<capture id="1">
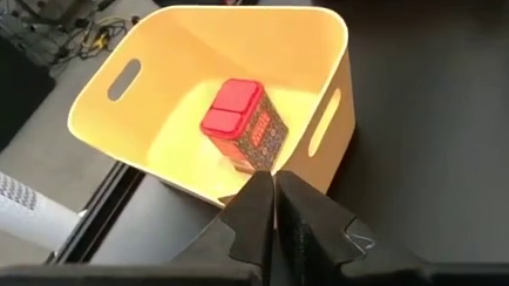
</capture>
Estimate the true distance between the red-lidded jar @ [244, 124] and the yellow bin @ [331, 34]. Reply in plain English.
Around 4.4 in, point to point.
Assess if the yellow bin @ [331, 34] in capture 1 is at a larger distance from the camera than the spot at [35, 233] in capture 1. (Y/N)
N.
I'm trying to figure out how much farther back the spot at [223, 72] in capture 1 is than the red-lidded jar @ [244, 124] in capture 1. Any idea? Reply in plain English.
Around 5.3 in deeper.
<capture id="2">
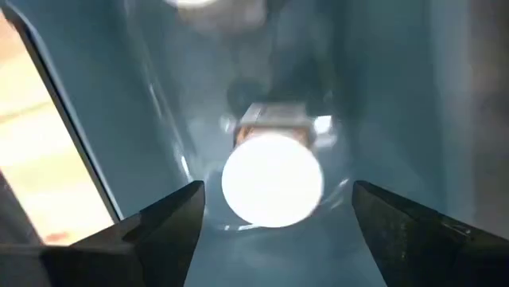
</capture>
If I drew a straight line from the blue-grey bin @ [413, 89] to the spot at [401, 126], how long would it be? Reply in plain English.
About 1.2 in, straight-line.
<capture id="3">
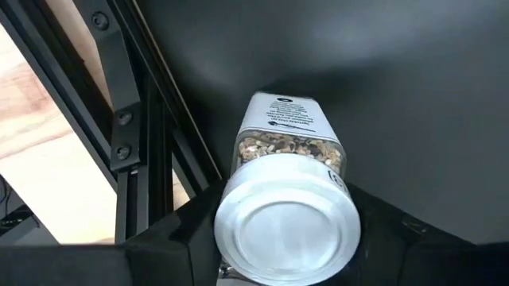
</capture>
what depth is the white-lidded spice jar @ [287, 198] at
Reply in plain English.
Looks like 3.0 in.
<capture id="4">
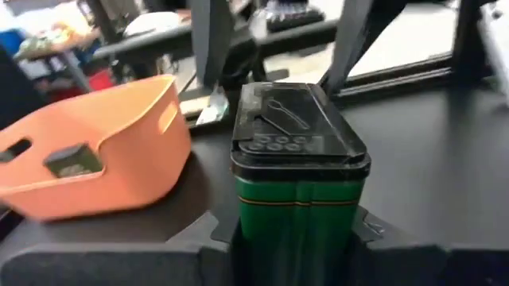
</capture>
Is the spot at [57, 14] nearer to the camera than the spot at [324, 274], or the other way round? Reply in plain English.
It looks like the spot at [324, 274] is nearer.
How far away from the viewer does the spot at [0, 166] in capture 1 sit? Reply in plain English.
84.5 in or so.
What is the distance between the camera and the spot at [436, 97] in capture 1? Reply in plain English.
I'd say 14.7 in.
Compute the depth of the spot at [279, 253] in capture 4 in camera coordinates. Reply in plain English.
I'd estimate 2.6 in.
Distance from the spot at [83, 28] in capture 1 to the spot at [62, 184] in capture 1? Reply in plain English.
roughly 53.4 in
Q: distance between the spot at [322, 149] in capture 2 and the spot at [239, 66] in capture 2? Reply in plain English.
That's roughly 3.8 in.
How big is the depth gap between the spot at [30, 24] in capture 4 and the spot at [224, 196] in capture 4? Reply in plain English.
By about 82.4 in.
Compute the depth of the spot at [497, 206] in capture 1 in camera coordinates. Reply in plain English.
About 11.9 in.
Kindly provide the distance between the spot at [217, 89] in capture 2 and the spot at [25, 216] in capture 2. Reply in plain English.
Roughly 10.0 in in a straight line.
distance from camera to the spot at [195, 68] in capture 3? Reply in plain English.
It's 6.7 in away.
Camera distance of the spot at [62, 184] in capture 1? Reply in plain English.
I'd say 72.4 in.
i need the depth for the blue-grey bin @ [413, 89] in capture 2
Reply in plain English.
Close to 7.8 in.
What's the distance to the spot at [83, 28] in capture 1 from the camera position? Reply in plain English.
104.9 in.
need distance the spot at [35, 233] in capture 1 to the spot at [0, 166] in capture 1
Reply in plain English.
42.7 in
